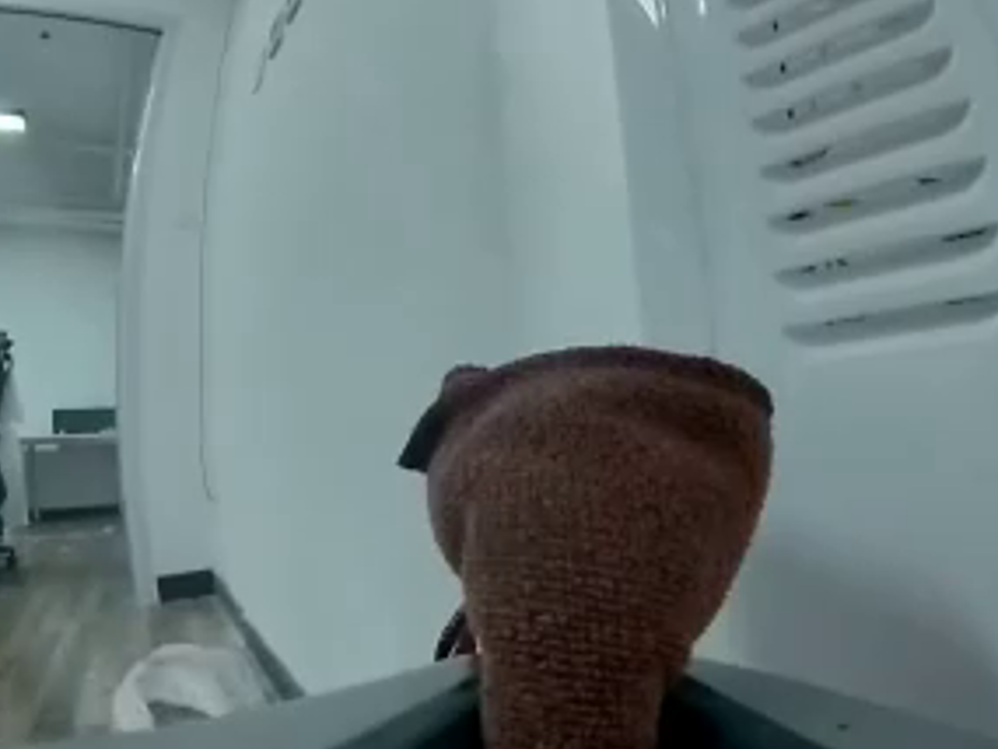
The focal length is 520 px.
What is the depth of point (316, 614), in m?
0.716
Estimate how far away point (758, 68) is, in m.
0.117
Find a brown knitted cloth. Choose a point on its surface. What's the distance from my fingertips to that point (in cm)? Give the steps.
Where the fingertips would meet: at (547, 643), depth ≈ 10.7 cm
Brown knitted cloth: at (597, 484), depth ≈ 7.3 cm
Ahead = object depth − fingertip depth = 7.3 − 10.7 = -3.4 cm
Right of the fingertips ≈ 0.9 cm
Down from the fingertips ≈ -4.1 cm
Straight-line distance = √(ahead² + right² + down²) = √((-3.4)² + 0.9² + (-4.1)²) = 5.4 cm
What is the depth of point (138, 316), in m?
1.522
